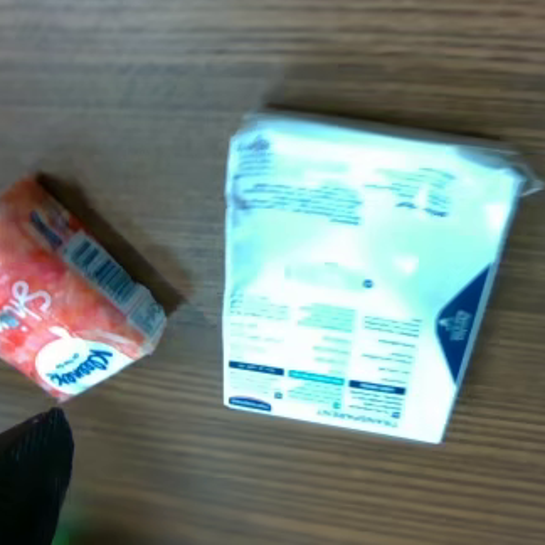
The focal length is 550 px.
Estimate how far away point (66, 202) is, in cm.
19.6
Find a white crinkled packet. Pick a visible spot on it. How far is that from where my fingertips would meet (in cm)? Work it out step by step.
Where the fingertips would meet: at (332, 440), depth ≈ 9.5 cm
White crinkled packet: at (374, 207), depth ≈ 14.9 cm
Ahead = object depth − fingertip depth = 14.9 − 9.5 = 5.4 cm
Right of the fingertips ≈ 1.1 cm
Down from the fingertips ≈ -4.4 cm
Straight-line distance = √(ahead² + right² + down²) = √(5.4² + 1.1² + (-4.4)²) = 7.1 cm
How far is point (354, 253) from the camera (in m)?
0.158
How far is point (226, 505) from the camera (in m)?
0.271
